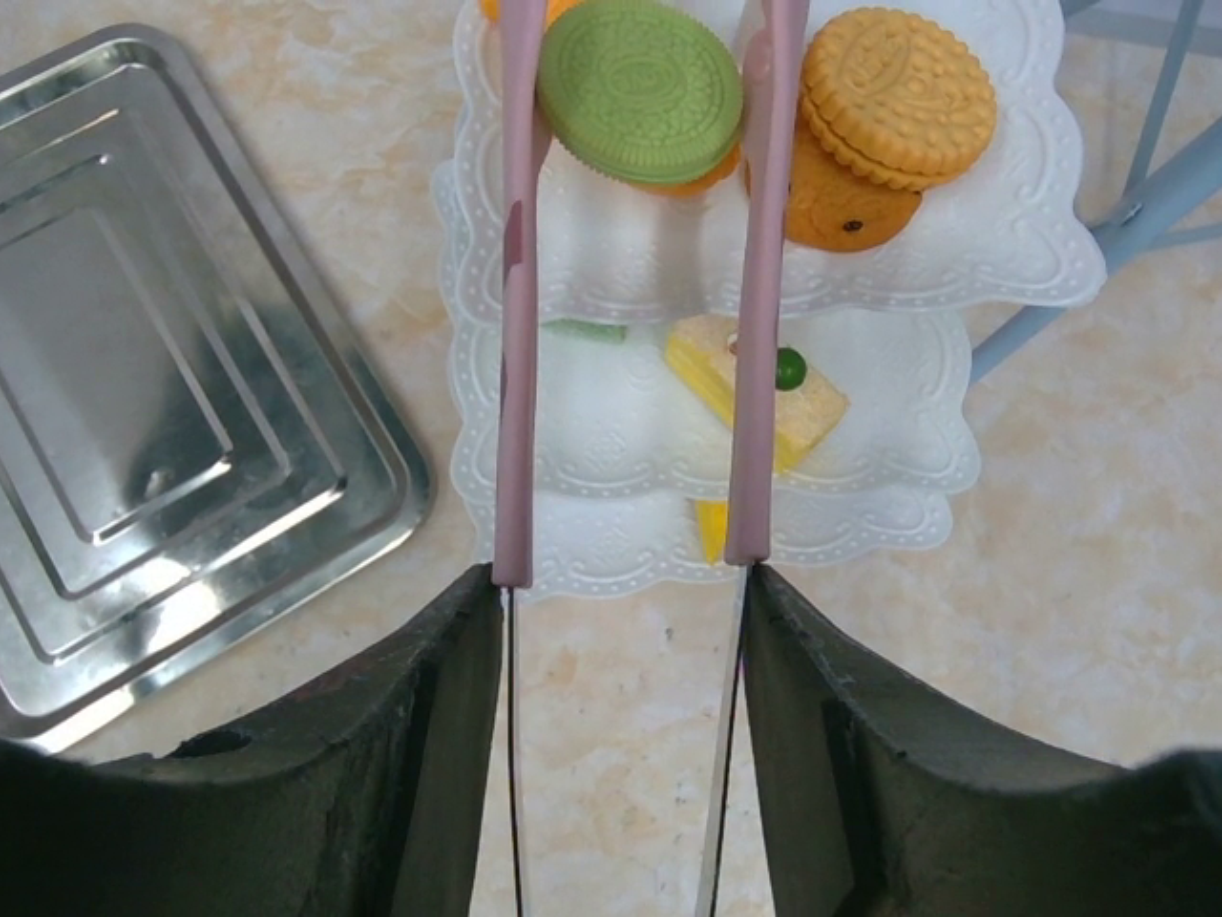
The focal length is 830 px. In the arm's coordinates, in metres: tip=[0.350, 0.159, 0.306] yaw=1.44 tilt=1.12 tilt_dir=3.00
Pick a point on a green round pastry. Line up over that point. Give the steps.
Green round pastry: at (636, 67)
Spot straight below the gripper: (616, 642)
Offset right in the image ~ 0.002 m
Offset up in the image ~ 0.113 m
Image right, in the arm's axes = (cos(yaw), sin(yaw)) = (cos(1.44), sin(1.44)) = (0.130, 0.991)
Image up, in the arm's axes = (-sin(yaw), cos(yaw)) = (-0.991, 0.130)
Move = offset right * image right + offset up * image up = 0.002 * (0.130, 0.991) + 0.113 * (-0.991, 0.130) = (-0.112, 0.017) m
Goal = tip + move = (0.350, 0.159) + (-0.112, 0.017) = (0.238, 0.176) m
Length of the move = sqrt((-0.112)**2 + 0.017**2) = 0.113 m
Lined up already (within 0.02 m)? 0.113 >= 0.02, so no
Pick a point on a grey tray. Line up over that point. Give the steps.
Grey tray: at (130, 463)
Spot straight below the gripper: (616, 642)
Offset right in the image ~ -0.259 m
Offset up in the image ~ 0.092 m
Image right, in the arm's axes = (cos(yaw), sin(yaw)) = (cos(1.44), sin(1.44)) = (0.130, 0.991)
Image up, in the arm's axes = (-sin(yaw), cos(yaw)) = (-0.991, 0.130)
Move = offset right * image right + offset up * image up = -0.259 * (0.130, 0.991) + 0.092 * (-0.991, 0.130) = (-0.125, -0.245) m
Goal = tip + move = (0.350, 0.159) + (-0.125, -0.245) = (0.225, -0.086) m
Length of the move = sqrt((-0.125)**2 + (-0.245)**2) = 0.275 m
Lined up already (within 0.02 m)? 0.275 >= 0.02, so no
